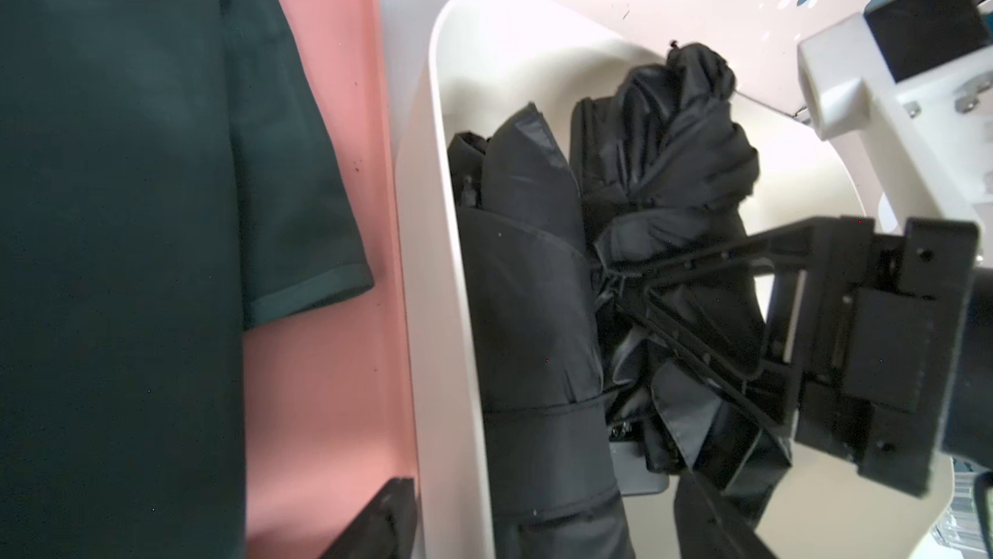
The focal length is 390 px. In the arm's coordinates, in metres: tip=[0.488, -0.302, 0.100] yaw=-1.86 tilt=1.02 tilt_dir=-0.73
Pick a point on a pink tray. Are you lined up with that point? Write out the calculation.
Pink tray: pixel (327, 362)
Going straight down, the gripper lands at: (507, 485)
Error right in the picture ≈ -0.045 m
Error up in the picture ≈ 0.037 m
Picture right, in the arm's axes = (cos(yaw), sin(yaw)) = (cos(-1.86), sin(-1.86)) = (-0.285, -0.958)
Picture up, in the arm's axes = (-sin(yaw), cos(yaw)) = (0.958, -0.285)
Move = error right × picture right + error up × picture up = -0.045 × (-0.285, -0.958) + 0.037 × (0.958, -0.285) = (0.048, 0.033) m
New position = tip + move = (0.488, -0.302) + (0.048, 0.033) = (0.536, -0.269) m
Distance to move = √(0.048² + 0.033²) = 0.058 m
Lined up (within 0.02 m)? 0.058 ≥ 0.02, so no
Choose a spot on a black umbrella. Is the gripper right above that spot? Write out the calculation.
Black umbrella: pixel (563, 542)
Going straight down, the gripper lands at: (507, 485)
Error right in the picture ≈ 0.018 m
Error up in the picture ≈ -0.015 m
Picture right, in the arm's axes = (cos(yaw), sin(yaw)) = (cos(-1.86), sin(-1.86)) = (-0.285, -0.958)
Picture up, in the arm's axes = (-sin(yaw), cos(yaw)) = (0.958, -0.285)
Move = error right × picture right + error up × picture up = 0.018 × (-0.285, -0.958) + (-0.015) × (0.958, -0.285) = (-0.019, -0.013) m
New position = tip + move = (0.488, -0.302) + (-0.019, -0.013) = (0.469, -0.315) m
Distance to move = √((-0.019)² + (-0.013)²) = 0.023 m
Lined up (within 0.02 m)? 0.023 ≥ 0.02, so no
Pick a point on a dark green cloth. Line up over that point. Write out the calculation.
Dark green cloth: pixel (175, 226)
Going straight down, the gripper lands at: (507, 485)
Error right in the picture ≈ -0.096 m
Error up in the picture ≈ 0.070 m
Picture right, in the arm's axes = (cos(yaw), sin(yaw)) = (cos(-1.86), sin(-1.86)) = (-0.285, -0.958)
Picture up, in the arm's axes = (-sin(yaw), cos(yaw)) = (0.958, -0.285)
Move = error right × picture right + error up × picture up = -0.096 × (-0.285, -0.958) + 0.070 × (0.958, -0.285) = (0.094, 0.072) m
New position = tip + move = (0.488, -0.302) + (0.094, 0.072) = (0.582, -0.230) m
Distance to move = √(0.094² + 0.072²) = 0.118 m
Lined up before moving (within 0.02 m)? 0.118 ≥ 0.02, so no
